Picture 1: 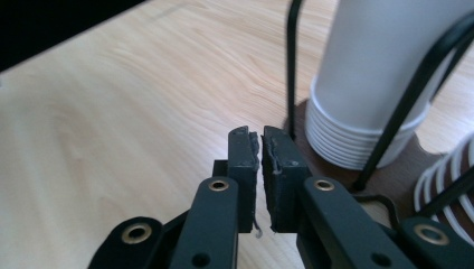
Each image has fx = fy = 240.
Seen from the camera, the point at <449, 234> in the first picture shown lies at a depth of 5.1 centimetres.
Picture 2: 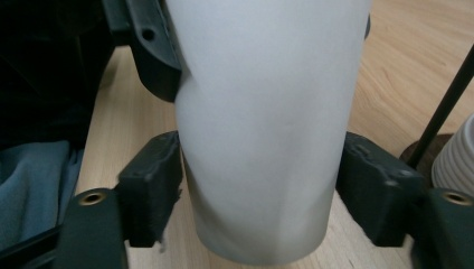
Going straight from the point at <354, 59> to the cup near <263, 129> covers 3.0 centimetres.
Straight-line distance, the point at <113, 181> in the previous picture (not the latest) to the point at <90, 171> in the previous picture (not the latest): 3.1 centimetres.
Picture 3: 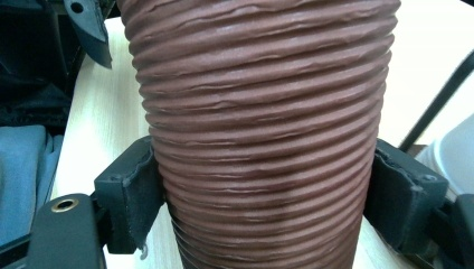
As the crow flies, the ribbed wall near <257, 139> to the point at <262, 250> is 3.0 centimetres.
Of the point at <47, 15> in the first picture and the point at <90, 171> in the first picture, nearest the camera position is the point at <90, 171> in the first picture.
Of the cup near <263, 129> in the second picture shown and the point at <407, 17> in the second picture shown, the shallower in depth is the cup near <263, 129> in the second picture shown.
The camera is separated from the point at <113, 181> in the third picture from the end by 22.1 centimetres.
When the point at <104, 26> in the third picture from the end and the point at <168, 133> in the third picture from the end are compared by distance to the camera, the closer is the point at <168, 133> in the third picture from the end.
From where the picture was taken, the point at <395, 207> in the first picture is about 16.5 centimetres away.
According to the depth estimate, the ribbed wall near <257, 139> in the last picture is 5.2 centimetres from the camera.
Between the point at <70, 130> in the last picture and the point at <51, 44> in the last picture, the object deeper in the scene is the point at <51, 44> in the last picture.
